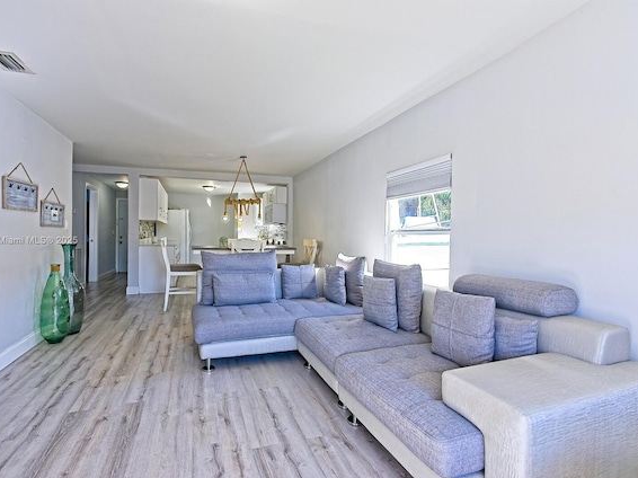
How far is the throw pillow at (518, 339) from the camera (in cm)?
170.7
